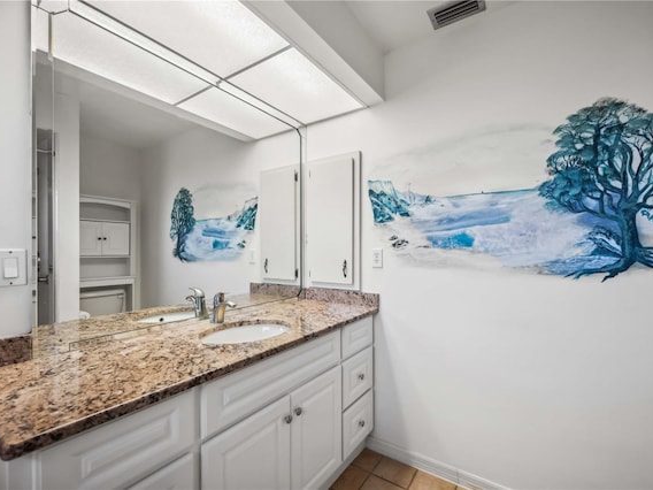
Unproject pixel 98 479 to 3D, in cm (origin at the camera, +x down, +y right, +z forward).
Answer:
(57, -55, 75)

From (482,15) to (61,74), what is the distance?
1966 mm

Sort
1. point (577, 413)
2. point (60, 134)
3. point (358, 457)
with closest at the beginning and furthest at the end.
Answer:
point (60, 134) < point (577, 413) < point (358, 457)

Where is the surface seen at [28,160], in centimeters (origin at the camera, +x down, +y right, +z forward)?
(-28, -98, 103)

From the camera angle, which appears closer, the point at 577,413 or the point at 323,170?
the point at 577,413

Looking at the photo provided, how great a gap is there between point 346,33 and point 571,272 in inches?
63.6

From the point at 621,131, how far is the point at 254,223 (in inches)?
78.6

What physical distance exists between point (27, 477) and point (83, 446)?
0.32 feet

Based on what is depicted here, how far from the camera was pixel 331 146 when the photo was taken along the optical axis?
7.03 feet

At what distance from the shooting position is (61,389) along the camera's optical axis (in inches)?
33.1

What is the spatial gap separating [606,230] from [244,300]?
76.1 inches

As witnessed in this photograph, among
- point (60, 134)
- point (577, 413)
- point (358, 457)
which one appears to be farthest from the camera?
point (358, 457)

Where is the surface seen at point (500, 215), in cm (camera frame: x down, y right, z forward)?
(-15, 90, 153)

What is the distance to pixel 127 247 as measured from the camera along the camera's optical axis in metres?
1.37

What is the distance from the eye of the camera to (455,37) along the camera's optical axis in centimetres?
168

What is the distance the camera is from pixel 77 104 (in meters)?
1.23

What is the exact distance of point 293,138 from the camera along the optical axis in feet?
7.47

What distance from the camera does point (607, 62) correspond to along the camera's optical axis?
131cm

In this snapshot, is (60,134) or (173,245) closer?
(60,134)

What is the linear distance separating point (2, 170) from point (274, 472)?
1403 mm

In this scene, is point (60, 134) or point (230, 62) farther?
point (230, 62)

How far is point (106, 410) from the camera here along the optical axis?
2.40 feet

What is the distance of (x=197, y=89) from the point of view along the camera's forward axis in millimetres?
1703
